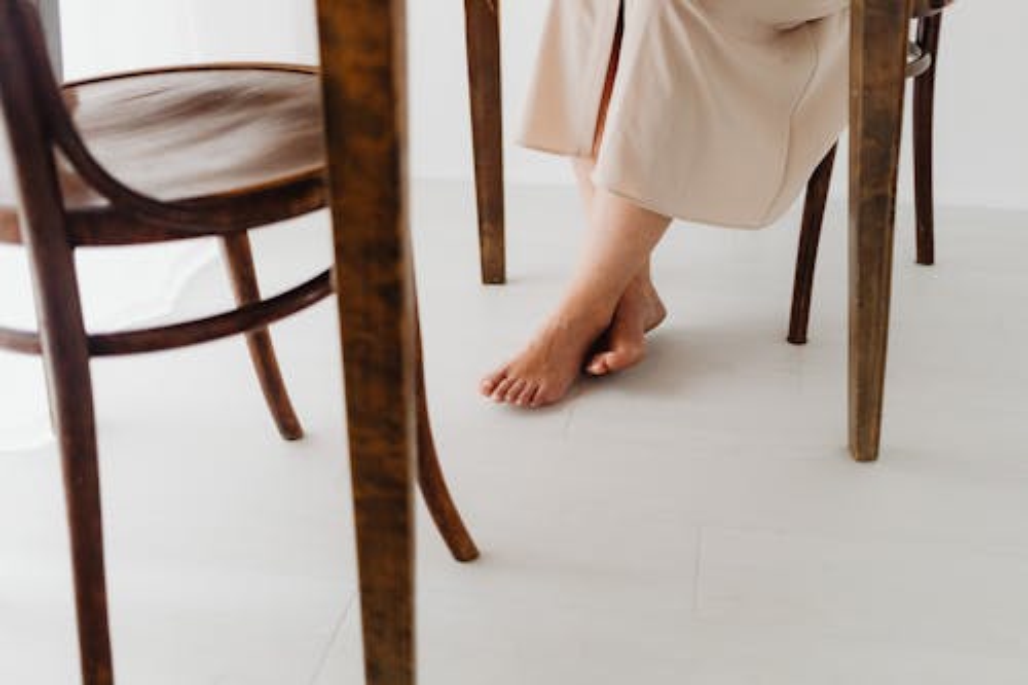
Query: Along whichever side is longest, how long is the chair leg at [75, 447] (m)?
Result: 0.410
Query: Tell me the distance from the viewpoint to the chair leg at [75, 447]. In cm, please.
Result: 167.6
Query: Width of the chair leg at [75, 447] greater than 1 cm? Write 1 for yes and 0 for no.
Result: 1
